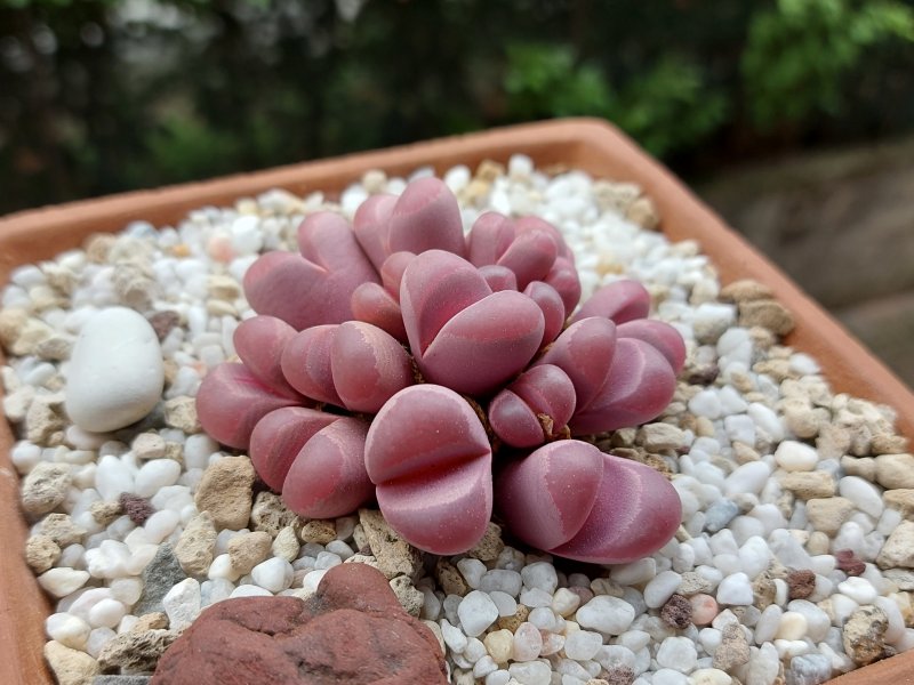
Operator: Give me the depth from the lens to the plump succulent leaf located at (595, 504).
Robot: Its depth is about 0.217 m.
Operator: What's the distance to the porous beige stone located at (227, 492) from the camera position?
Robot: Its depth is about 0.228 m.
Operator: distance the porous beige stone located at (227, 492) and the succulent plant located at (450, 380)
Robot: Straight line: 0.044 m.
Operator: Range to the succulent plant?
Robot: 0.217 m from the camera.
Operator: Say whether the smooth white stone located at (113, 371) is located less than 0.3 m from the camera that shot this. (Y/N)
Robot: Y
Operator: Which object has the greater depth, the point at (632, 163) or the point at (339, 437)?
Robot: The point at (632, 163), by depth.
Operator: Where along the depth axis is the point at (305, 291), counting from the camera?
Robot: Roughly 0.239 m.
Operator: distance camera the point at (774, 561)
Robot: 0.228 m from the camera.
